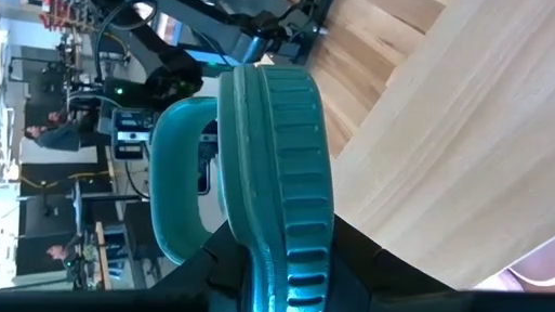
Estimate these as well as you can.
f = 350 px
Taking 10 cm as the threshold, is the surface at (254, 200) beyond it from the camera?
No
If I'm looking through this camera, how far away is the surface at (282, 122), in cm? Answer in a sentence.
It's 8.5 cm away.
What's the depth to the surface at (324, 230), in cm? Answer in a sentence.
It's roughly 7.9 cm from the lens.
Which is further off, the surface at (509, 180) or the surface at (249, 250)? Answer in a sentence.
The surface at (509, 180) is deeper.
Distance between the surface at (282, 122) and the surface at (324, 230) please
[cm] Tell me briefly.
Looks like 2.7 cm.
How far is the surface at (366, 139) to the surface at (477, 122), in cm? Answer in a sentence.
My estimate is 12.2 cm.
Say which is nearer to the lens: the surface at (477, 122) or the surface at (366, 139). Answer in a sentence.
That would be the surface at (477, 122).
